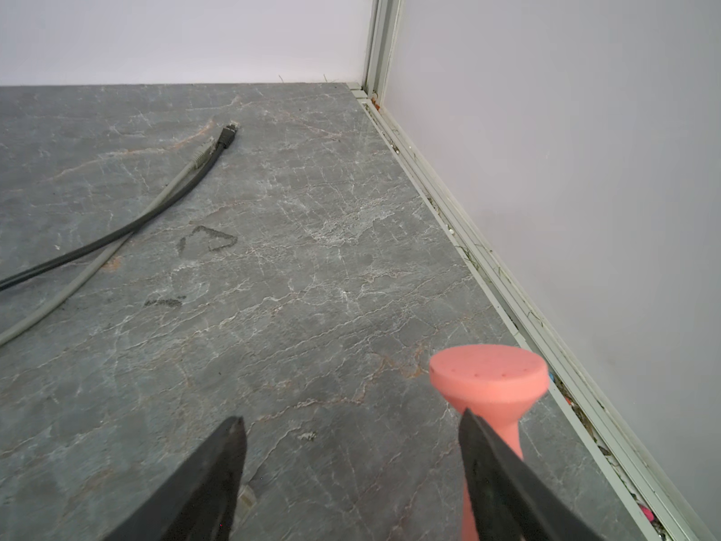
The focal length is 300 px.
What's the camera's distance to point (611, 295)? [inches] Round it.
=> ~11 inches
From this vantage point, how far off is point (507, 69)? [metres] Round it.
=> ~0.32 metres
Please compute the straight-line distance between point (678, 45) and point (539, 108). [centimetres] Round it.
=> ~10 centimetres
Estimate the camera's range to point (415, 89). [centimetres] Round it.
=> ~46 centimetres
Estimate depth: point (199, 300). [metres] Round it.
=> ~0.24 metres
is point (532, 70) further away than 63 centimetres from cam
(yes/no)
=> No
